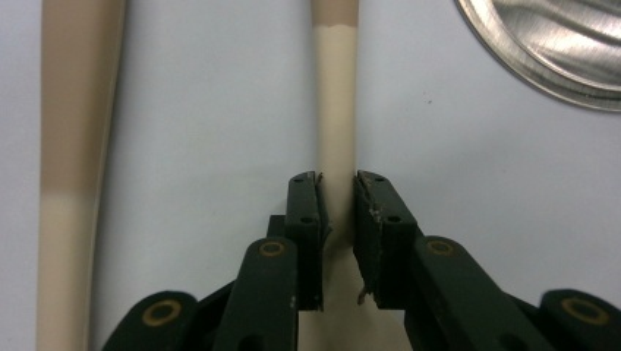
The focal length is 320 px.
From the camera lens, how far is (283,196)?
148 millimetres

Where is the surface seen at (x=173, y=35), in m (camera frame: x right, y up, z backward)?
(-0.061, 0.063, -0.141)

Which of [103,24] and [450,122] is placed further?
[450,122]

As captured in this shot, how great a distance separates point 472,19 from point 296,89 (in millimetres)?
86

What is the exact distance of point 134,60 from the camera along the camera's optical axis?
0.141 m

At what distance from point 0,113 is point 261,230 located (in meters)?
0.124

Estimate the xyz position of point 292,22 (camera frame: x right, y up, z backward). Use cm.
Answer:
(-0.8, 7.0, -14.4)

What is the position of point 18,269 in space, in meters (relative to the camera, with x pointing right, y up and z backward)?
(-0.126, -0.040, -0.136)

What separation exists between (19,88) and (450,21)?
0.194m

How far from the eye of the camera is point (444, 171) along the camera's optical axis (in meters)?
0.147

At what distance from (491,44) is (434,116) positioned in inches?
1.66

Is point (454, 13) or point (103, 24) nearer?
point (103, 24)

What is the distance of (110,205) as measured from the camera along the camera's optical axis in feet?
0.469

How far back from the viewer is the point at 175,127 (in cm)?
14.4

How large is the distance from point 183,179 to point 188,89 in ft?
0.133

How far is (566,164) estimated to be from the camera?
150 mm

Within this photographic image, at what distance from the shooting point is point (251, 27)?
0.470 feet

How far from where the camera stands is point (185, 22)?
0.463 ft

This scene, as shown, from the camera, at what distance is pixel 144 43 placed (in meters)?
0.141

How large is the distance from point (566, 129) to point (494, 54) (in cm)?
4.9
